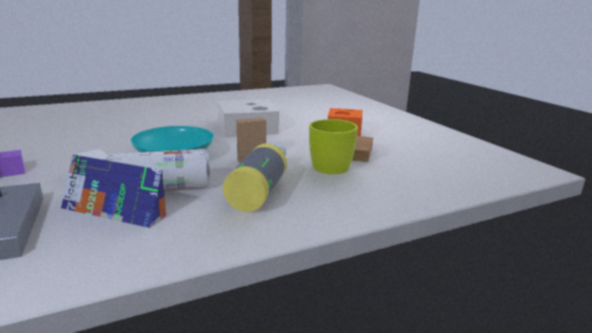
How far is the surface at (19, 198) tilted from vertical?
about 90°
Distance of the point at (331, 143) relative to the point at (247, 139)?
about 140 mm
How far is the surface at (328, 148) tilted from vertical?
about 4°
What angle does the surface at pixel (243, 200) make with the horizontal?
about 90°
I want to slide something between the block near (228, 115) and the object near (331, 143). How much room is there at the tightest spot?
about 155 mm
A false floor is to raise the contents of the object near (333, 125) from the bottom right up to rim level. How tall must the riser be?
about 62 mm
